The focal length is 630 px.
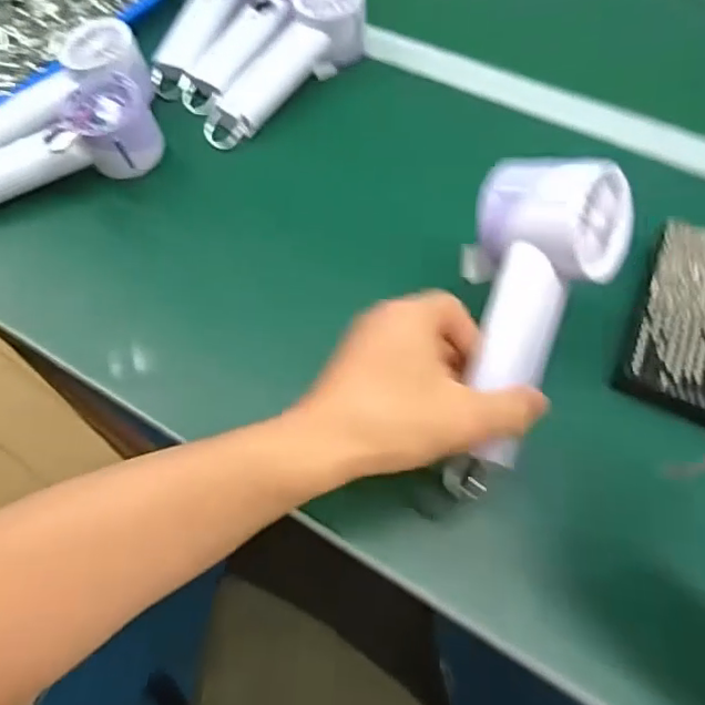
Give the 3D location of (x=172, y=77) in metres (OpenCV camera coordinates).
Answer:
(-0.167, -0.256, 0.541)

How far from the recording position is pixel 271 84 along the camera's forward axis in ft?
1.710

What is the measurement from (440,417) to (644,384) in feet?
0.613

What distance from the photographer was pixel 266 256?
22.80 inches

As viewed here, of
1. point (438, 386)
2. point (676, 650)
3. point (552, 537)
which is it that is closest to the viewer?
point (438, 386)

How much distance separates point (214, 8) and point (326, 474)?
47.1cm

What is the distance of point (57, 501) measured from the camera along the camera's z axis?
12.04 inches

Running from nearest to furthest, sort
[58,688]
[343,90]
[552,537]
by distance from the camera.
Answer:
[552,537], [343,90], [58,688]

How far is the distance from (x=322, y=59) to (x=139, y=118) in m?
0.176

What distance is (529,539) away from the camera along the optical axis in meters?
0.521

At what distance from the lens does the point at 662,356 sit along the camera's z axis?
0.436 meters

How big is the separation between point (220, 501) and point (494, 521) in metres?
0.285

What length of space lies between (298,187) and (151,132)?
0.487 feet

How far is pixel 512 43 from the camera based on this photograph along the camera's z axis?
103.0 cm

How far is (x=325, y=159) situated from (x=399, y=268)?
0.126m

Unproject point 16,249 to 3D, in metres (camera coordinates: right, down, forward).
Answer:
(-0.293, -0.089, 0.514)

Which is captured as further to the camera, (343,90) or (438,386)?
(343,90)

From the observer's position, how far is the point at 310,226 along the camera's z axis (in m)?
0.584

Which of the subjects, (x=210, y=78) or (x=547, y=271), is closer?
(x=547, y=271)

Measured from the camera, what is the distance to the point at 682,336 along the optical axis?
0.443 m

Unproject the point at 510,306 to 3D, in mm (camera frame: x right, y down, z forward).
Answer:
(87, -27, 357)

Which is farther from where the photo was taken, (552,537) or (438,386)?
(552,537)

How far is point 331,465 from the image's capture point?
0.315m
